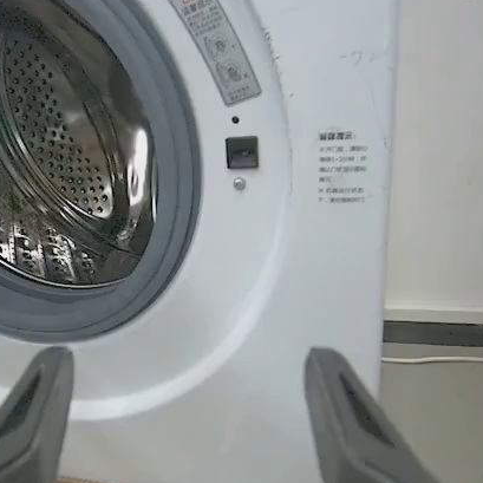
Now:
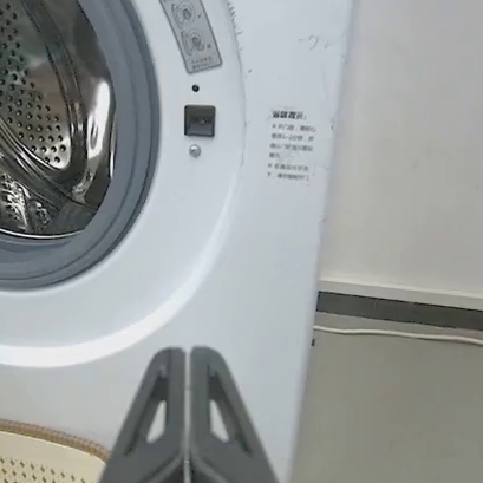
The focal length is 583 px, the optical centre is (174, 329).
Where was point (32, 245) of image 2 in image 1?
[80, 295]
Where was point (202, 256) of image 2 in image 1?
[255, 292]
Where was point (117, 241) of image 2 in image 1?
[166, 282]
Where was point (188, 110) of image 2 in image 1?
[229, 143]
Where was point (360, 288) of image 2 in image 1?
[424, 314]
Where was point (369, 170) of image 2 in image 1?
[420, 192]
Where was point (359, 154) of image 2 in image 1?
[408, 176]
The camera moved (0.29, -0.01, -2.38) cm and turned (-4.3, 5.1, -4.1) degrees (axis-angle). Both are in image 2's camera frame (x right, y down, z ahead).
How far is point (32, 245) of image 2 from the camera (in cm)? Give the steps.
Same point in image 1: (80, 295)
Lens distortion: small
Corrected for the turn = (80, 295) rotated by (4.3, -5.1, 4.1) degrees = (29, 241)
Disparity in y = 241 - 245 = -4 px, too small to triangulate
Estimated depth: about 54.8 cm
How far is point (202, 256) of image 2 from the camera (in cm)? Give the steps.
Same point in image 1: (255, 292)
Lens distortion: small
Corrected for the turn = (255, 292) rotated by (4.3, -5.1, 4.1) degrees = (207, 252)
Disparity in x = 207 - 202 = 5 px, too small to triangulate
Estimated depth: about 47.8 cm
